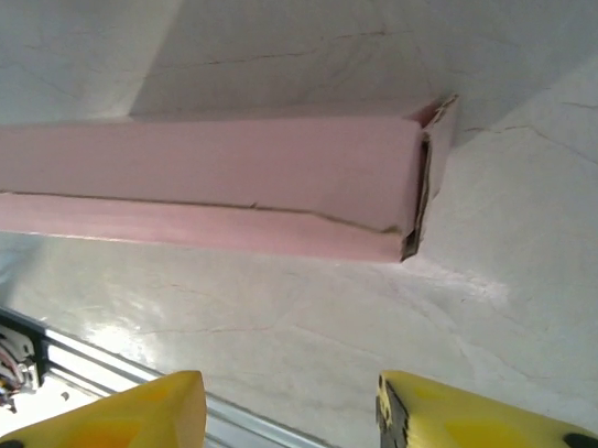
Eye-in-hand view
How far from the camera would you say point [595, 185] is, in centimetres? Digits only.
Answer: 21
Estimate how far from the lens point [358, 386] is. Report lengths in centimetres. Digits only.
Answer: 29
Seen from the camera, which is farther off, point [593, 185] or point [252, 321]?
Answer: point [252, 321]
Is point [272, 306] less than 52 cm out from the lens?
Answer: Yes.
what depth is point [596, 118] at
Report lengths in centimetres. Digits only.
Answer: 20
Distance from camera to point [338, 42]: does it exceed 40 cm?
Answer: No.
If you stretched a string from point [595, 185] straight to point [596, 118], how long would it be, in centimetres? Digits only.
Answer: 3
